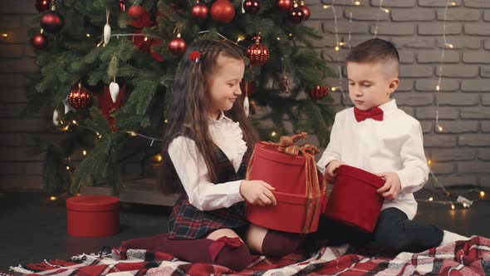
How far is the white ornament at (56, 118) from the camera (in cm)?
303.9
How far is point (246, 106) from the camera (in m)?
2.689
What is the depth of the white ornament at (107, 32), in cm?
268.2
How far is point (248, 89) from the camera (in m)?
2.916
